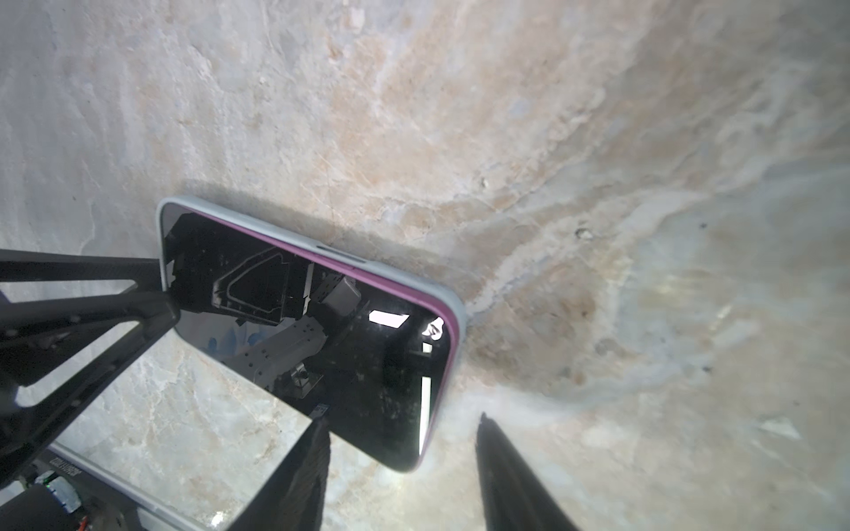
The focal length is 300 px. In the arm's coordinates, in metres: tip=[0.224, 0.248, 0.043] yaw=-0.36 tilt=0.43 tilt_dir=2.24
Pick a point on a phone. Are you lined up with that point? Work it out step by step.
Phone: at (338, 330)
Spot straight below the gripper: (420, 393)
Error right in the picture ≈ -0.035 m
Error up in the picture ≈ 0.019 m
Picture right, in the arm's axes = (cos(yaw), sin(yaw)) = (cos(-0.36), sin(-0.36)) = (0.936, -0.352)
Picture up, in the arm's axes = (-sin(yaw), cos(yaw)) = (0.352, 0.936)
Move = error right * picture right + error up * picture up = -0.035 * (0.936, -0.352) + 0.019 * (0.352, 0.936) = (-0.026, 0.030) m
Target = tip + move = (0.224, 0.248) + (-0.026, 0.030) = (0.198, 0.278) m
Distance to move = sqrt((-0.026)^2 + 0.030^2) = 0.040 m
Lined up (within 0.02 m)? 0.040 >= 0.02, so no
